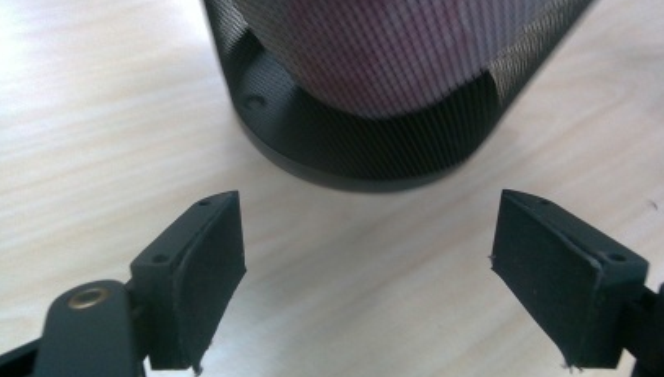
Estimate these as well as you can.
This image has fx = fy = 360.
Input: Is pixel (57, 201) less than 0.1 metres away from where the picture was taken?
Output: No
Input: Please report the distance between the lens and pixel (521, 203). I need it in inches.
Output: ~3.5 inches
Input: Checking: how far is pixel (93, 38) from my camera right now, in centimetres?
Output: ~26.9 centimetres
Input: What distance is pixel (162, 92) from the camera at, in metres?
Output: ~0.244 metres
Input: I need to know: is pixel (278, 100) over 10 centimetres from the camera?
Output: Yes
